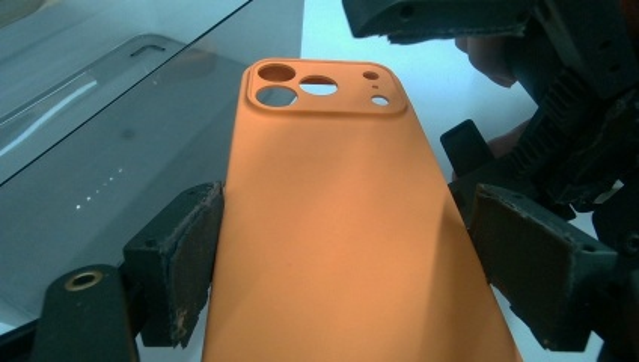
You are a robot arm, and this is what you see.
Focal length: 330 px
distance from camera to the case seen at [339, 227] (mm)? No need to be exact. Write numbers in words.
ninety millimetres

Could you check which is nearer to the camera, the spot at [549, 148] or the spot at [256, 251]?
the spot at [256, 251]

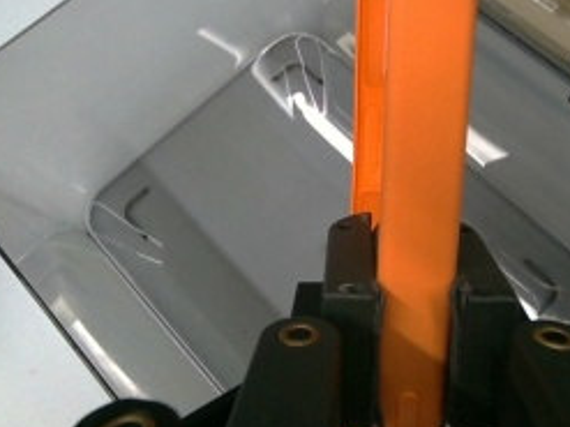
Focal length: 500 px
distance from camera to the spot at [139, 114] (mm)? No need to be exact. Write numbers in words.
two hundred seventy millimetres

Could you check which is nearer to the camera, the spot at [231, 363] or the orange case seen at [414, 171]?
the orange case seen at [414, 171]

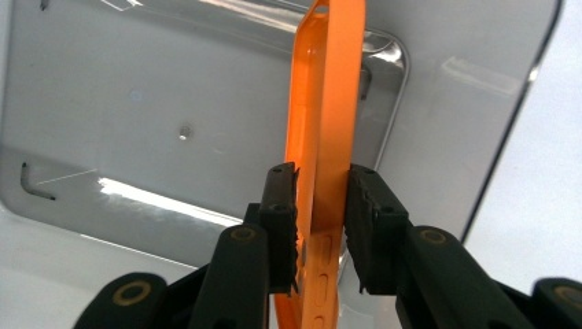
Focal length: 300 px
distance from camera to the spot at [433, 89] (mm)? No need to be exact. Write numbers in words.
one hundred sixty-two millimetres

